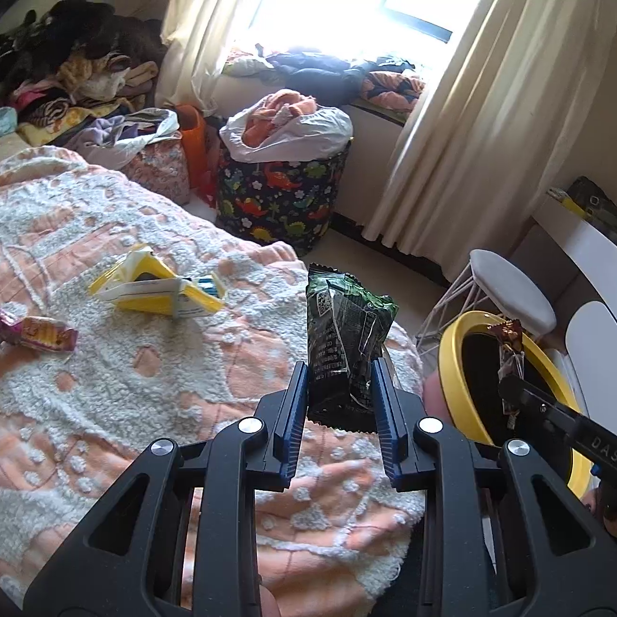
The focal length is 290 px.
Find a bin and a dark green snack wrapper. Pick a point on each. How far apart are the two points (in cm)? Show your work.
Bin: pixel (451, 361), depth ≈ 24.8 cm
Dark green snack wrapper: pixel (344, 342), depth ≈ 11.6 cm
Difference across the image ≈ 10.8 cm
Depth difference = 24.8 − 11.6 = 13.2 cm
Straight-line distance = √(difference across the image² + depth difference²) = √(10.8² + 13.2²) = 17.1 cm
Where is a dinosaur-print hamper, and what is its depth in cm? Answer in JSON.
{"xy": [280, 200], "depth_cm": 103.6}
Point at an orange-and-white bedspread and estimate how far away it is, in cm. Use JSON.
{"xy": [100, 389], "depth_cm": 14.4}
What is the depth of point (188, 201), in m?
1.279
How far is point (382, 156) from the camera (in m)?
1.216
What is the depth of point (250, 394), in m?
0.197
